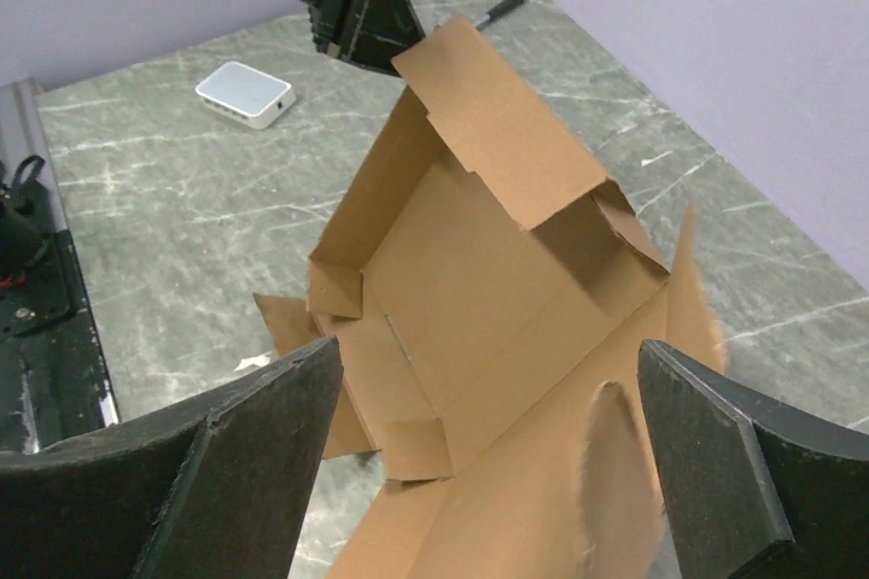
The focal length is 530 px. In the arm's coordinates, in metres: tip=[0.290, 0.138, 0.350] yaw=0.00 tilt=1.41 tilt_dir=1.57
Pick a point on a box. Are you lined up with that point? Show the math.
Box: at (472, 265)
Going straight down, the gripper lands at: (491, 487)
Error right in the picture ~ -0.021 m
Error up in the picture ~ 0.186 m
Picture right, in the arm's axes = (cos(yaw), sin(yaw)) = (cos(0.00), sin(0.00)) = (1.000, 0.000)
Picture up, in the arm's axes = (-sin(yaw), cos(yaw)) = (0.000, 1.000)
Move = error right * picture right + error up * picture up = -0.021 * (1.000, 0.000) + 0.186 * (0.000, 1.000) = (-0.021, 0.186) m
Target = tip + move = (0.290, 0.138) + (-0.021, 0.186) = (0.269, 0.324) m
Distance to move = sqrt((-0.021)**2 + 0.186**2) = 0.187 m
Lined up (within 0.02 m)? 0.187 >= 0.02, so no
